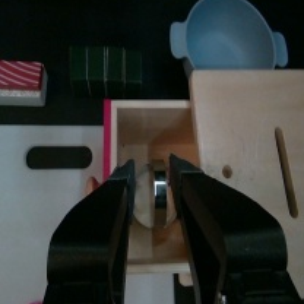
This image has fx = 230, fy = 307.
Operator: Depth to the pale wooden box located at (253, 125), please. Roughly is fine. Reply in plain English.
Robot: About 0.20 metres.
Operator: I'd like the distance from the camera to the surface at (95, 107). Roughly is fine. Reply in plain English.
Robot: Its depth is about 0.31 metres.
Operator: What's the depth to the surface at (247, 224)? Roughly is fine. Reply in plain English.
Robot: 0.08 metres, roughly.
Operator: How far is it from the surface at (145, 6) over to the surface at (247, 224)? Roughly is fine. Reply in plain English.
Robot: Close to 0.35 metres.
